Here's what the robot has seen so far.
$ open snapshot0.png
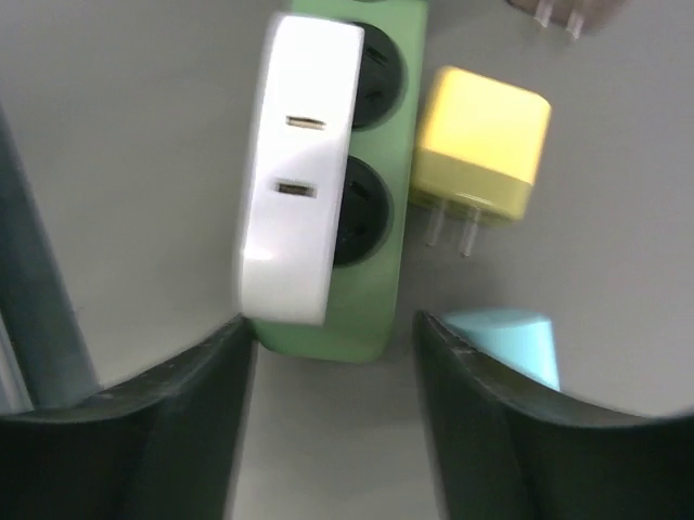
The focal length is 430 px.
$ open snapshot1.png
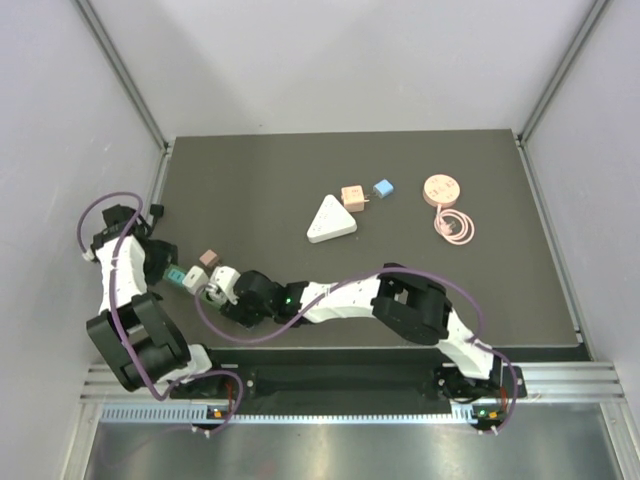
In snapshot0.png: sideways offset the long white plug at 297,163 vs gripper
left by 0.6 centimetres
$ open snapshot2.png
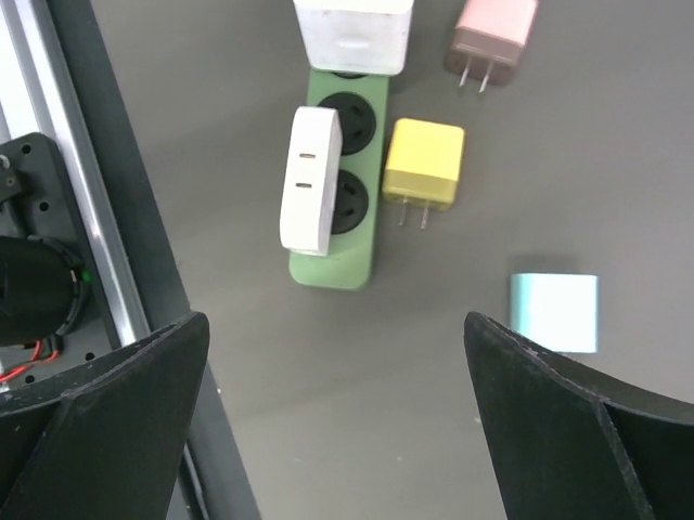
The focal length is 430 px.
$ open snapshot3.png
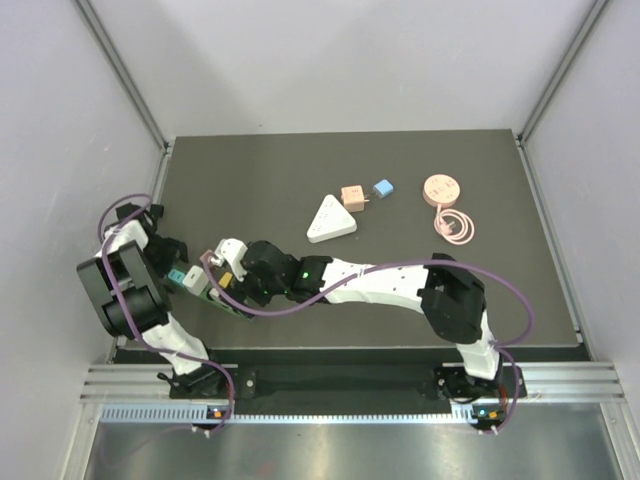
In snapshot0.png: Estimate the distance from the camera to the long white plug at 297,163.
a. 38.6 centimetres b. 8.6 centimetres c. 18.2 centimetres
b. 8.6 centimetres
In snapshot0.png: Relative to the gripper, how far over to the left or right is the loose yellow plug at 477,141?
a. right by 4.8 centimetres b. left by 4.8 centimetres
a. right by 4.8 centimetres
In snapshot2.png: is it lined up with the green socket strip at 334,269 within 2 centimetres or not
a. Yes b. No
b. No
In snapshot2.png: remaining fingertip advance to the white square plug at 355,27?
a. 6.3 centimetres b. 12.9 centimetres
b. 12.9 centimetres
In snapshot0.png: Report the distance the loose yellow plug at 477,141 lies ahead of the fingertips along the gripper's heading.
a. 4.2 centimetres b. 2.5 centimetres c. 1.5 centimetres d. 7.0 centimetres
a. 4.2 centimetres
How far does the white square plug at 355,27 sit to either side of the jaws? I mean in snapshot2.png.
right by 0.8 centimetres
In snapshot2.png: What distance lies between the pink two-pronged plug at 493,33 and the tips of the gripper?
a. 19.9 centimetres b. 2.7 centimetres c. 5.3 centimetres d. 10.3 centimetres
a. 19.9 centimetres
